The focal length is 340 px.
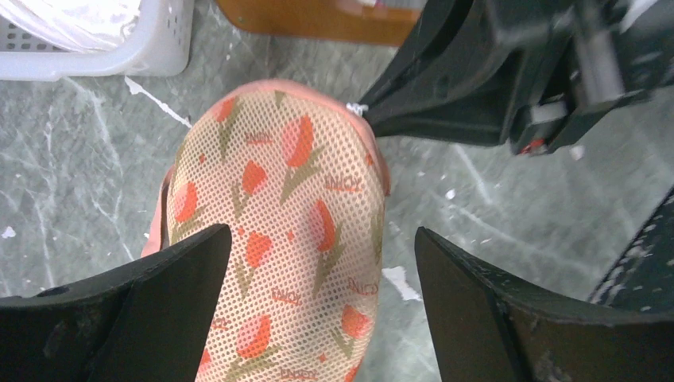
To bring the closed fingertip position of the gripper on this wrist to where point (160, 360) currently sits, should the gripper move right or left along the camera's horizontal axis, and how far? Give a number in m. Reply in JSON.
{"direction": "left", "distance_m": 0.041}

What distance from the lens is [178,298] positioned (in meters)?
0.102

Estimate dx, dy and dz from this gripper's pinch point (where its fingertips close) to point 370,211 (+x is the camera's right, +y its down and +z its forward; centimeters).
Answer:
(2.3, -0.9, 1.8)

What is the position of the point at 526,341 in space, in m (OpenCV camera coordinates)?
(0.036, 0.028, 0.064)

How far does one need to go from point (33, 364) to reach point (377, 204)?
0.134 m

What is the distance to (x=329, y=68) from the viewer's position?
0.294 metres

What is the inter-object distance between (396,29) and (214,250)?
8.53 inches

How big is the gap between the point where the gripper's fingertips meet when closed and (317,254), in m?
0.037

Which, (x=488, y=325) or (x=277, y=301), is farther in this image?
(x=277, y=301)

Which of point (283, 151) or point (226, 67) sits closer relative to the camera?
point (283, 151)

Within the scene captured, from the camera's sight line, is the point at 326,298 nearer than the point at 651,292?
Yes

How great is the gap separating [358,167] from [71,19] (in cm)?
28.3

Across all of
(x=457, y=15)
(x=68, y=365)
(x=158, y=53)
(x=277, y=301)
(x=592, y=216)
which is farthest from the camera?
(x=592, y=216)

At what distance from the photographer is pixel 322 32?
0.283 metres

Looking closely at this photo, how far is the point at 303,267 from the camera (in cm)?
18.8

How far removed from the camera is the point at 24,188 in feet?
1.029

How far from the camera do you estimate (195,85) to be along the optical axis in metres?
0.304

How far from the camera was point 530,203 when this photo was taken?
0.899 ft

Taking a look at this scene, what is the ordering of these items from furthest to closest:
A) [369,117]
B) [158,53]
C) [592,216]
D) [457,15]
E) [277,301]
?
[592,216] → [158,53] → [277,301] → [369,117] → [457,15]

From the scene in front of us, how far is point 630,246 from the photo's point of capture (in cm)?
26.6

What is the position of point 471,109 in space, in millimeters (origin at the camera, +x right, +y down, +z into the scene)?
(61, -38, 155)

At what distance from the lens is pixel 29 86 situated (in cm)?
31.9

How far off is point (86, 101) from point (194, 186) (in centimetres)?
18.9

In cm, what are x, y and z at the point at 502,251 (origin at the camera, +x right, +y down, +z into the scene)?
(13.4, 4.6, 27.4)

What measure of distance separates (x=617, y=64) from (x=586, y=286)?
0.253 m

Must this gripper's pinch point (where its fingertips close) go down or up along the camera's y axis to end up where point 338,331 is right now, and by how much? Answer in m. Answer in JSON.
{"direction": "down", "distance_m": 0.058}

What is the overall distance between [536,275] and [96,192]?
384mm
